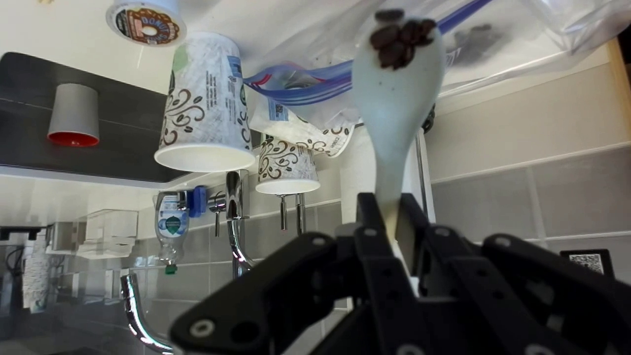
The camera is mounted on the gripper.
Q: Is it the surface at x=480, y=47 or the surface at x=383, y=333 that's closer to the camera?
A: surface at x=383, y=333
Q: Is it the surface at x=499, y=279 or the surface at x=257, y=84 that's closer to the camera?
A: surface at x=499, y=279
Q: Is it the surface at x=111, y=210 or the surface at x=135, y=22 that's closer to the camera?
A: surface at x=135, y=22
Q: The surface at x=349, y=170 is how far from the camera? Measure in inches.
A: 19.8
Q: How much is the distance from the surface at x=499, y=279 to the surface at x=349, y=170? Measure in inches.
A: 16.2
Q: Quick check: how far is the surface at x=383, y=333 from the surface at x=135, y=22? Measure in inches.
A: 10.2
